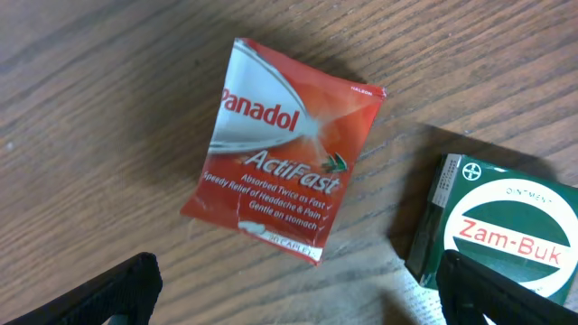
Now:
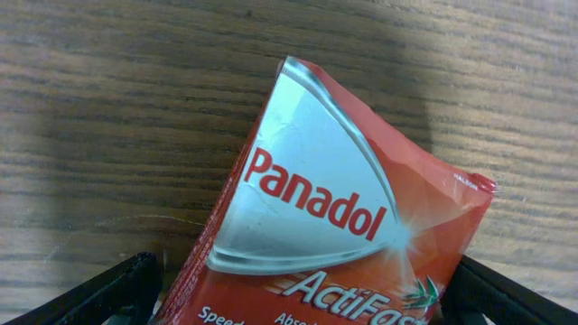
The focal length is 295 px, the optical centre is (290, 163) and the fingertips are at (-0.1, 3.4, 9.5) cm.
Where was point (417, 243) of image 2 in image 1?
[324, 131]
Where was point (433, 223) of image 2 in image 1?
[333, 118]
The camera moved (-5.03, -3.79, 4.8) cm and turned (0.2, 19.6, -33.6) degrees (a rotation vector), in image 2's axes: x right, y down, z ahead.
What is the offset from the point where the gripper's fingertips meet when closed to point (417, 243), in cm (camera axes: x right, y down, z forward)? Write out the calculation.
Same point in image 1: (324, 131)
Lens distortion: small
With the camera's turn undone = (324, 131) rotated by (-0.2, -19.6, 33.6) degrees = (240, 127)
Shift in x = 240 − 417 = -177 px
Pixels from centre = 240 − 290 = -50 px
Depth = (focal length × move right − pixels from centre × move ahead) ÷ shift = (295 × (-5.03) − (-50) × 4.8) ÷ (-177) = (-1483.85 − (-240)) ÷ (-177) = -1243.85 ÷ (-177) = 7.0 cm
Right of the camera = (x − centre x) × depth ÷ focal length = (417 − 290) × 7.0 ÷ 295 = 3.0 cm
Down from the camera = (y − centre y) × depth ÷ focal length = (243 − 163) × 7.0 ÷ 295 = 1.9 cm
Offset = (right, down, depth) − fingertips = (3.0, 1.9, 7.0) − (-0.1, 3.4, 9.5) = (3.1, -1.5, -2.5) cm
Between the fingers? no
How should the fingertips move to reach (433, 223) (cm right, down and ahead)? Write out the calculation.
Same point in image 1: (333, 118)
Lens distortion: small
With the camera's turn undone = (333, 118) rotated by (-0.2, -19.6, 33.6) degrees = (254, 121)
Shift in x = 254 − 433 = -179 px
Pixels from centre = 254 − 290 = -36 px
Depth = (focal length × move right − pixels from centre × move ahead) ÷ shift = (295 × (-5.03) − (-36) × 4.8) ÷ (-179) = (-1483.85 − (-172.8)) ÷ (-179) = -1311.05 ÷ (-179) = 7.3 cm
Right of the camera = (x − centre x) × depth ÷ focal length = (433 − 290) × 7.3 ÷ 295 = 3.5 cm
Down from the camera = (y − centre y) × depth ÷ focal length = (223 − 163) × 7.3 ÷ 295 = 1.5 cm
Offset = (right, down, depth) − fingertips = (3.5, 1.5, 7.3) − (-0.1, 3.4, 9.5) = (3.6, -1.9, -2.2) cm
Between the fingers? no
